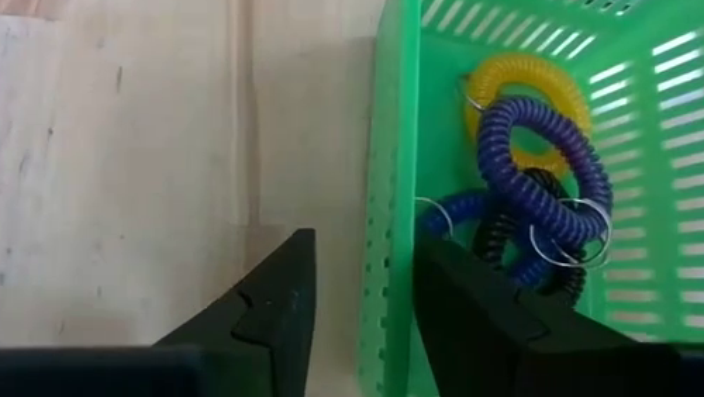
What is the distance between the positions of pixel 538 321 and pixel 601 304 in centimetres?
12.2

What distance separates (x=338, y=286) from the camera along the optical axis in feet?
0.487

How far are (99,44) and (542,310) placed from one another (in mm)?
147

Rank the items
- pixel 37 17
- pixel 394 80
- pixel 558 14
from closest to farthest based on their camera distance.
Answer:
1. pixel 394 80
2. pixel 37 17
3. pixel 558 14

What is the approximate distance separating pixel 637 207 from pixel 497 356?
0.419ft

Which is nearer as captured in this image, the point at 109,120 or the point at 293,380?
the point at 293,380

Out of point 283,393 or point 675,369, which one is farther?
point 283,393

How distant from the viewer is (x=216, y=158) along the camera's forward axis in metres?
0.145

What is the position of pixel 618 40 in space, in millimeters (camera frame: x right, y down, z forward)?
(101, -60, 175)

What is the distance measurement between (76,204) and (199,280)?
1.66 inches

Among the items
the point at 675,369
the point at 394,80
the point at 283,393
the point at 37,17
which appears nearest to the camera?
the point at 675,369

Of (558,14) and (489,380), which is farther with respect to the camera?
(558,14)

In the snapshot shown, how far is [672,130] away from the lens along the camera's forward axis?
0.158 metres

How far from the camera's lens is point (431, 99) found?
17.1cm

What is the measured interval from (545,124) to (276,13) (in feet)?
0.337

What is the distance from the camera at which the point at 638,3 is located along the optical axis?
0.160 meters

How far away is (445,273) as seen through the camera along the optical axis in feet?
0.274

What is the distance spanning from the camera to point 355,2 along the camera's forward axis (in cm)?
17.3

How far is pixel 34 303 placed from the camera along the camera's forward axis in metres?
0.122

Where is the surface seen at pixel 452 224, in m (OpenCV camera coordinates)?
(0.034, 0.009, 0.156)

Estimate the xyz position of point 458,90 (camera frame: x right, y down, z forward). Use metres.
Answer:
(0.040, -0.041, 0.175)

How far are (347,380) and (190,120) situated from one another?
96 millimetres

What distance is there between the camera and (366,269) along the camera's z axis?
143 millimetres
